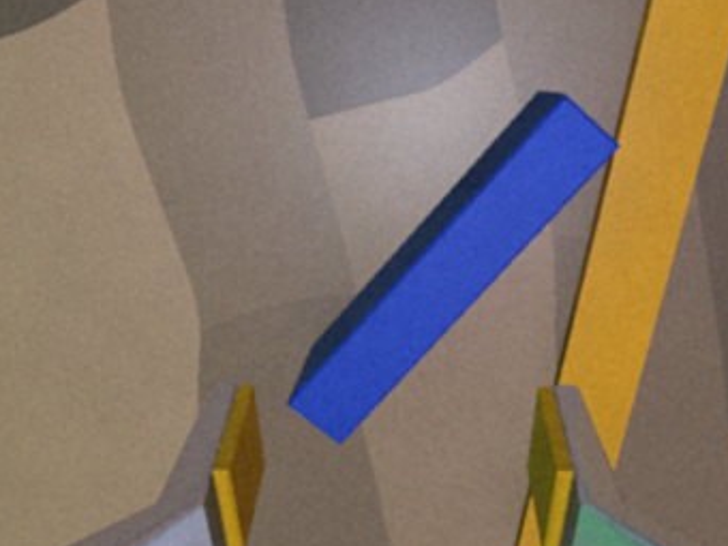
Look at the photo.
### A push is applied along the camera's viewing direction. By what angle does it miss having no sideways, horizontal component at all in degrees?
17

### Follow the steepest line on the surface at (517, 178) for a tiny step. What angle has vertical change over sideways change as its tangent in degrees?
0

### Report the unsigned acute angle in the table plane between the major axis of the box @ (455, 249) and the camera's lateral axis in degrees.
50

